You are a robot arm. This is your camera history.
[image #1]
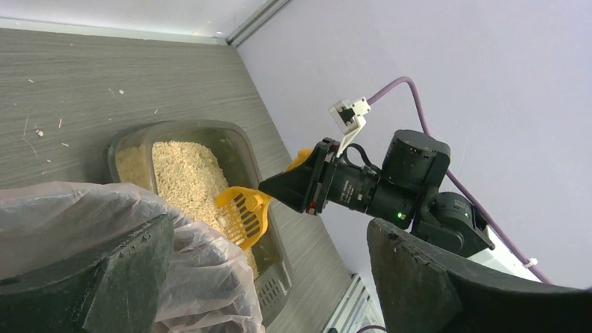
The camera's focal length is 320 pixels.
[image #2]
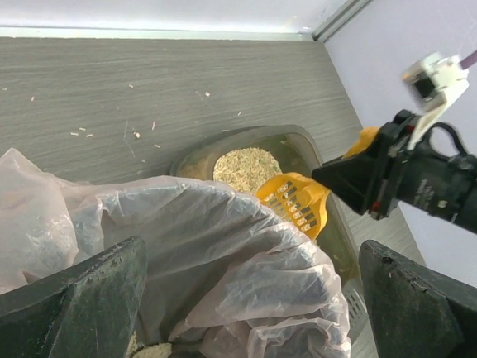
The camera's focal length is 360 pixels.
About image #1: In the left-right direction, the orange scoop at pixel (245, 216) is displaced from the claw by 0.04 m to the left.
